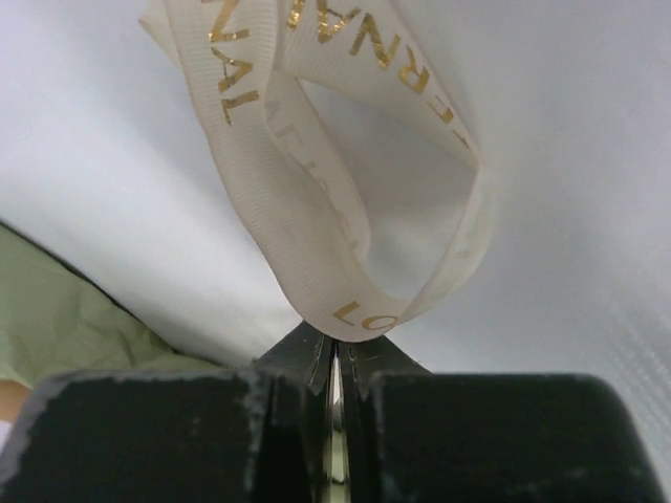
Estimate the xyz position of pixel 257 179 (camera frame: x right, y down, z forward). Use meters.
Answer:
(-0.019, -0.018, 0.096)

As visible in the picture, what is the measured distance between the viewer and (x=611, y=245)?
8.4 centimetres

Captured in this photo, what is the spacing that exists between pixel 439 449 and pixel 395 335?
0.390 ft

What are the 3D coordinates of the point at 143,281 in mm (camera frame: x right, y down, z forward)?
(-129, 17, 266)

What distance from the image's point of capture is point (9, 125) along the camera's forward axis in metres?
0.214

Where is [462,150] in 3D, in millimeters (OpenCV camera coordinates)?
(26, -22, 87)

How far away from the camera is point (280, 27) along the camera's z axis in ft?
0.271

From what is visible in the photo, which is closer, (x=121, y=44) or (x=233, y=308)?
(x=121, y=44)

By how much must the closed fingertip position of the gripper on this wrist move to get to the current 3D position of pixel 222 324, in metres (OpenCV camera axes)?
(-0.067, 0.024, 0.090)

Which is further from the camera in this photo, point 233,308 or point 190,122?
point 233,308

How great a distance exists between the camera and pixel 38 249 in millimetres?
338

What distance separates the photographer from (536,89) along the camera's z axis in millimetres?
72

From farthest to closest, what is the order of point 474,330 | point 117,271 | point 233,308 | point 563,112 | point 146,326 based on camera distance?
point 146,326 → point 117,271 → point 233,308 → point 474,330 → point 563,112

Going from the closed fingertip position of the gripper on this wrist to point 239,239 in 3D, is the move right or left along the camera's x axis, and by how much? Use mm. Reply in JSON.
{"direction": "left", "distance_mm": 39}

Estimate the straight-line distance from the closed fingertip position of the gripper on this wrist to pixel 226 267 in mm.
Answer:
65

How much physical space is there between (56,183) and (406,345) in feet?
0.719

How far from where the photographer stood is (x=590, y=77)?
0.067 meters

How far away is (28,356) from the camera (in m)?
0.278

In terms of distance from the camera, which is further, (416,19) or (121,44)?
(121,44)

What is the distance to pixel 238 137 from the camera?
0.094 meters

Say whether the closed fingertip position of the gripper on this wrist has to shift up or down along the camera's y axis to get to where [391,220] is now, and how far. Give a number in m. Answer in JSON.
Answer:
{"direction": "up", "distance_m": 0.026}

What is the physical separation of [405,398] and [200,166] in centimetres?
13.3

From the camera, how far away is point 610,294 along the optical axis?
3.60 inches

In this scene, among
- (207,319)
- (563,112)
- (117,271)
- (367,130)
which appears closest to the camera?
(563,112)

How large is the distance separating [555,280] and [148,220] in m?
0.180

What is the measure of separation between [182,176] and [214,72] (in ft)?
0.250

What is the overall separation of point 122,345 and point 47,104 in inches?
7.94
